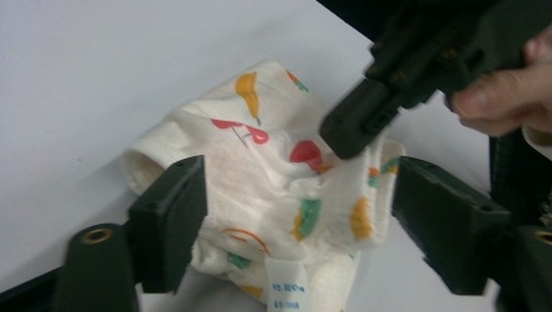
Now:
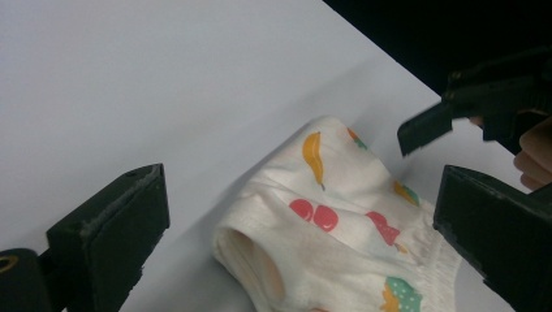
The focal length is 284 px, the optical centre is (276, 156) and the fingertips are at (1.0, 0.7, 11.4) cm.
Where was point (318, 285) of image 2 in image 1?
[228, 203]
